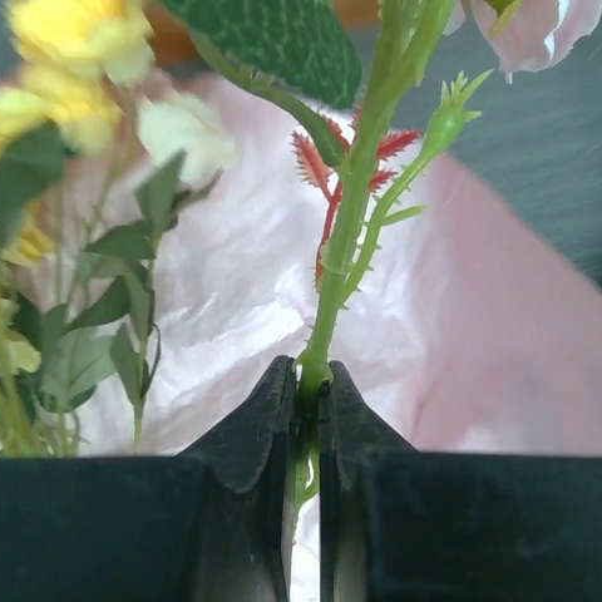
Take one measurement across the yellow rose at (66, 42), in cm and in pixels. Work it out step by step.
Actual size: about 5.8 cm
Opposite edges: (15, 42), (147, 42)
Size in pixels = 147 - 15 = 132 px
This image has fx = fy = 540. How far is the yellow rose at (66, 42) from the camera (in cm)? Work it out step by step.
Depth = focal length * actual size / size in pixels = 540 * 5.8 / 132 = 23.7 cm
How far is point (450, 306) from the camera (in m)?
0.316
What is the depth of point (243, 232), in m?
0.311
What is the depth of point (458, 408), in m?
0.325
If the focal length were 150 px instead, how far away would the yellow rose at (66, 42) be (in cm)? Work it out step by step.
Depth = focal length * actual size / size in pixels = 150 * 5.8 / 132 = 6.6 cm
